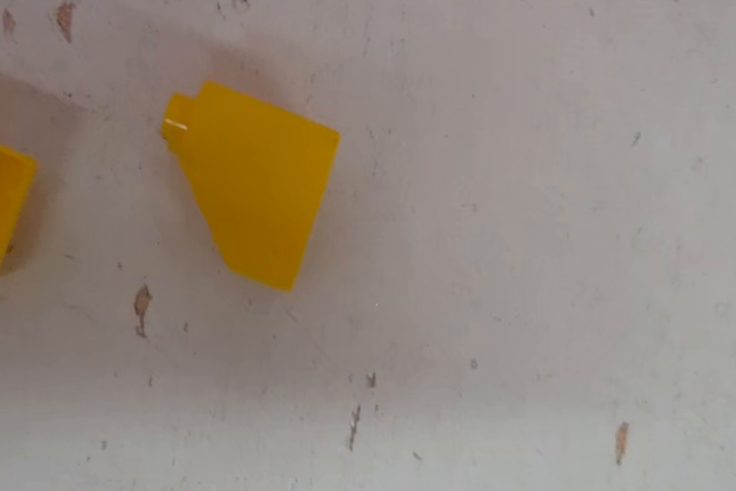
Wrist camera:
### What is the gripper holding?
Nothing; no gripper is visible.

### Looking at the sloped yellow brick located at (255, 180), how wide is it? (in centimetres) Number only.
3

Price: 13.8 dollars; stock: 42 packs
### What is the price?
The price is 13.8 dollars.

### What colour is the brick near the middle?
The brick is yellow.

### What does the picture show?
A yellow toy brick with a sloped side lies on a scuffed, pale surface, with part of another yellow piece at the left edge.

